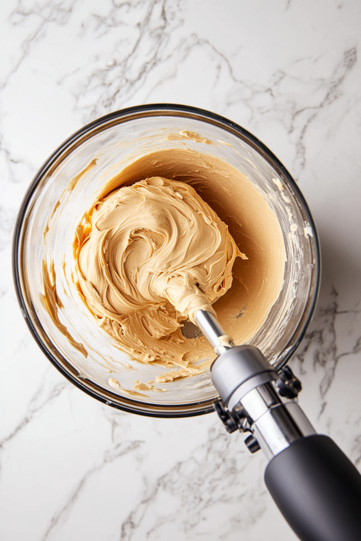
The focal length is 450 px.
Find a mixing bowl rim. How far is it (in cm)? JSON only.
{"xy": [19, 237], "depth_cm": 34.1}
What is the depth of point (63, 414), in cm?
42.7
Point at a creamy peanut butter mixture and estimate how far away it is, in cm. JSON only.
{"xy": [178, 256], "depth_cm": 37.9}
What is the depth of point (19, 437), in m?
0.433
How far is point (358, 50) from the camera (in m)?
0.412
